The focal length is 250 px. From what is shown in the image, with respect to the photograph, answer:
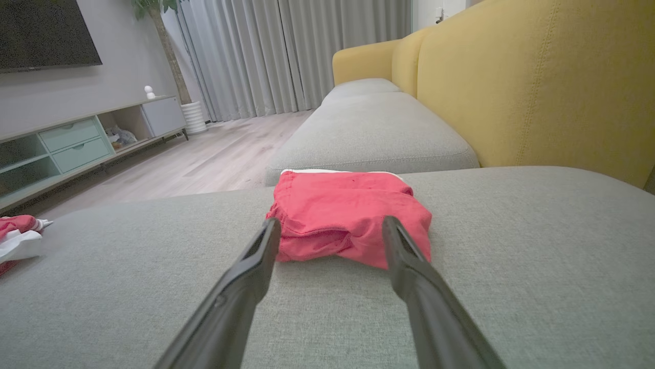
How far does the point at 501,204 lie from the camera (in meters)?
0.300

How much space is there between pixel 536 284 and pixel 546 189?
0.630ft

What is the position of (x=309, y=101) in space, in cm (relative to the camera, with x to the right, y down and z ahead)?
(-26.0, -144.1, 350.8)

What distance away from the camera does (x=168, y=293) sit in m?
0.240

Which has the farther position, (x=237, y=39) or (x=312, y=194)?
(x=237, y=39)

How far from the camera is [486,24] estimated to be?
1.944 ft

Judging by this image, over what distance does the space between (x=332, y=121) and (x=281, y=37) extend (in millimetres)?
3004

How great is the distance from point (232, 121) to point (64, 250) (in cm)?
368.4

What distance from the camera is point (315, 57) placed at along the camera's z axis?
3244 mm

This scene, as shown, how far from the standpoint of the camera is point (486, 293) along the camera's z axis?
0.197 m

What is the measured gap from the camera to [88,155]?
5.929ft

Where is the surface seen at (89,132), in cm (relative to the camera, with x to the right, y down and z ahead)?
(-177.8, -54.4, 181.7)

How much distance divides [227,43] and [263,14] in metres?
0.612

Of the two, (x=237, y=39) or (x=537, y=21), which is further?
(x=237, y=39)

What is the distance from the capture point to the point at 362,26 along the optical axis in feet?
9.947

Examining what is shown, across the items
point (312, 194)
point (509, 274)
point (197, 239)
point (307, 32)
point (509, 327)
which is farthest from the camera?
point (307, 32)

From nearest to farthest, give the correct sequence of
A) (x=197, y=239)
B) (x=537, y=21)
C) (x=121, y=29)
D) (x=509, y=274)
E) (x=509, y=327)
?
(x=509, y=327) → (x=509, y=274) → (x=197, y=239) → (x=537, y=21) → (x=121, y=29)

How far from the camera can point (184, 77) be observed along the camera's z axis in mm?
3267

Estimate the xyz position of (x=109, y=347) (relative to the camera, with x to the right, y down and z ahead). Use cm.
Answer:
(-18.0, 11.7, 20.0)

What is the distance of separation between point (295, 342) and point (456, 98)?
86.4cm

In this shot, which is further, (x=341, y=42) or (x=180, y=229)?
(x=341, y=42)

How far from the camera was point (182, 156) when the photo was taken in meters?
2.292

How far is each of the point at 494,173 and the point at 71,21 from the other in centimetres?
311.6
